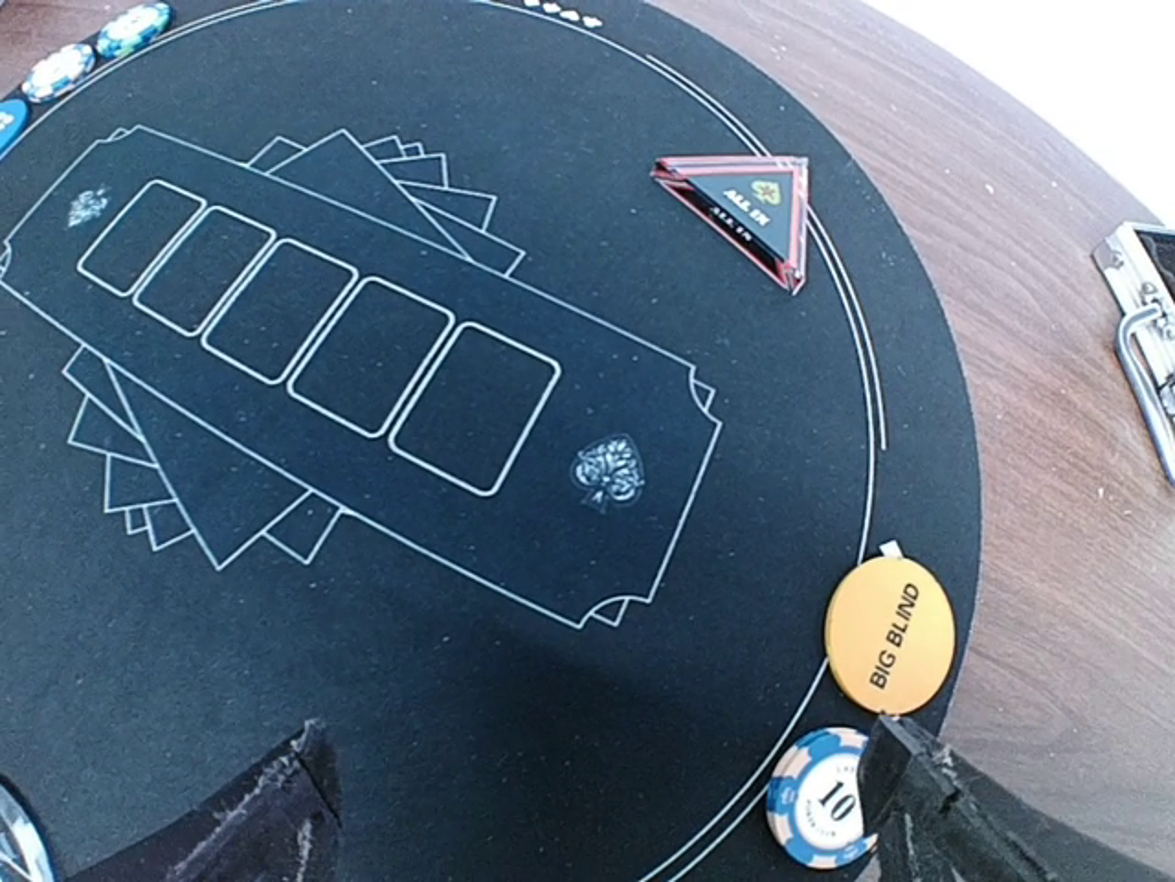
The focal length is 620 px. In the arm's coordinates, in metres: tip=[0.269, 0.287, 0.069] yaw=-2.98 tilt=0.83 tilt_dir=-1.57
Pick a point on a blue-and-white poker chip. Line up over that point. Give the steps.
Blue-and-white poker chip: pixel (814, 803)
Going straight down, the gripper lands at: (568, 743)
Gap right in the image ≈ 0.065 m
Gap up in the image ≈ -0.022 m
Image right, in the arm's axes = (cos(yaw), sin(yaw)) = (cos(-2.98), sin(-2.98)) = (-0.987, -0.161)
Image up, in the arm's axes = (-sin(yaw), cos(yaw)) = (0.161, -0.987)
Move = gap right * image right + gap up * image up = 0.065 * (-0.987, -0.161) + (-0.022) * (0.161, -0.987) = (-0.068, 0.011) m
New position = tip + move = (0.269, 0.287) + (-0.068, 0.011) = (0.201, 0.298) m
Distance to move = sqrt((-0.068)^2 + 0.011^2) = 0.069 m
Lined up before the move (within 0.02 m)? 0.069 >= 0.02, so no
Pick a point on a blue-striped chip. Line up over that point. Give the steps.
Blue-striped chip: pixel (133, 32)
Going straight down, the gripper lands at: (568, 743)
Gap right in the image ≈ -0.223 m
Gap up in the image ≈ 0.280 m
Image right, in the arm's axes = (cos(yaw), sin(yaw)) = (cos(-2.98), sin(-2.98)) = (-0.987, -0.161)
Image up, in the arm's axes = (-sin(yaw), cos(yaw)) = (0.161, -0.987)
Move = gap right * image right + gap up * image up = -0.223 * (-0.987, -0.161) + 0.280 * (0.161, -0.987) = (0.265, -0.240) m
New position = tip + move = (0.269, 0.287) + (0.265, -0.240) = (0.534, 0.047) m
Distance to move = sqrt(0.265^2 + (-0.240)^2) = 0.358 m
Lined up before the move (within 0.02 m)? 0.358 >= 0.02, so no
